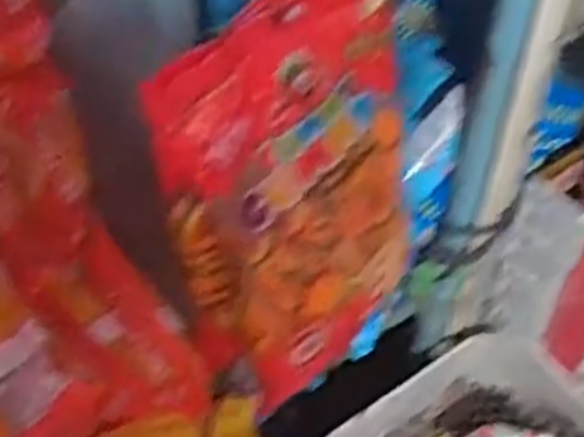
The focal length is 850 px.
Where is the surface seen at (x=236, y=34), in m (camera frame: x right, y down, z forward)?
(-0.022, -0.072, 0.336)

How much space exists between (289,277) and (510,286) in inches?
11.34

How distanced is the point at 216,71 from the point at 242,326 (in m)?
0.135

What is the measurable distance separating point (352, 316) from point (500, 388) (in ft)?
0.921

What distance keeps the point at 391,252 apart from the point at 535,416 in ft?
0.944

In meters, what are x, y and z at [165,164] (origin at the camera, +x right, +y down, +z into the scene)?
(-0.051, -0.022, 0.343)

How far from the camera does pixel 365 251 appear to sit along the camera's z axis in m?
0.443

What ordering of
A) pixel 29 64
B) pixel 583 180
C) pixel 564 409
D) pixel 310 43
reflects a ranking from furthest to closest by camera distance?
pixel 564 409, pixel 583 180, pixel 29 64, pixel 310 43

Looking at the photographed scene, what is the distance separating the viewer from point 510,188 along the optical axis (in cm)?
55.9

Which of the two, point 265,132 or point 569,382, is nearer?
point 265,132

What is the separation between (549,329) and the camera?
2.083ft

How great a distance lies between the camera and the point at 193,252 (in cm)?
38.8

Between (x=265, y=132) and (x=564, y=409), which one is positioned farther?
(x=564, y=409)

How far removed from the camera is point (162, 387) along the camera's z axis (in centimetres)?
47.1

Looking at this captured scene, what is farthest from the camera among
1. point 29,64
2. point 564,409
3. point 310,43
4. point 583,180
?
point 564,409

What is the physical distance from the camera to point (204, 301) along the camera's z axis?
1.370 ft

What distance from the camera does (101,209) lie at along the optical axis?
0.489 meters

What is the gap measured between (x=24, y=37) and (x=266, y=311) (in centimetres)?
17.5

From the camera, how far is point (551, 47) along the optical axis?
0.483 m

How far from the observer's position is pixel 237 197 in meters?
0.369

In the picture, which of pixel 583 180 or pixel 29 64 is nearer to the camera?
pixel 29 64

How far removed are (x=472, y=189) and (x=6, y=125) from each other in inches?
11.35

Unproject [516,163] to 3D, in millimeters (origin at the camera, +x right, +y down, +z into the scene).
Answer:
(145, -35, 545)
